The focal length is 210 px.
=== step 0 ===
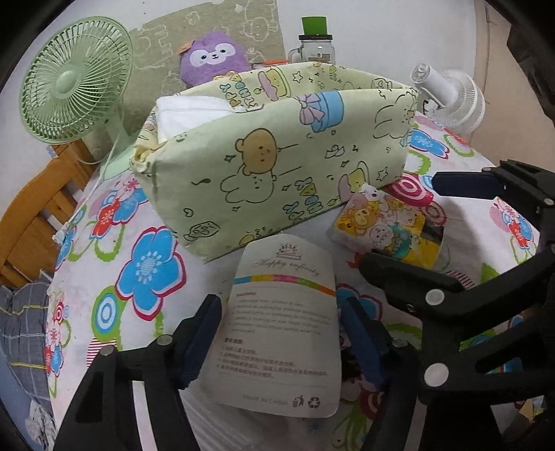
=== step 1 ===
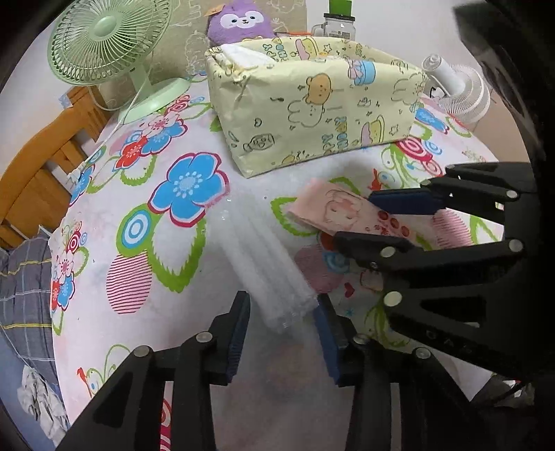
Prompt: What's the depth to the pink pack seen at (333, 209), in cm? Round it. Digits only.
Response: 14

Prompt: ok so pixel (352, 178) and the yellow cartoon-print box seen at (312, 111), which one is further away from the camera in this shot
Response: pixel (352, 178)

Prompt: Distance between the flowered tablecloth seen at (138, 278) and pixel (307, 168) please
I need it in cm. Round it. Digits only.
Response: 17

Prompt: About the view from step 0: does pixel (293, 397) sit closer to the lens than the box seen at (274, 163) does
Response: yes

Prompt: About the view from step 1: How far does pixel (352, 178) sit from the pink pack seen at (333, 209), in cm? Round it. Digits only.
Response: 6

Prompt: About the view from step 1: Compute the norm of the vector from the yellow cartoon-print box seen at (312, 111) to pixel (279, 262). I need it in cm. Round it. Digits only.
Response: 11

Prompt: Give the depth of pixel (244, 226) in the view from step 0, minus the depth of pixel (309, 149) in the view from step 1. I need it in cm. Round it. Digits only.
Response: -3

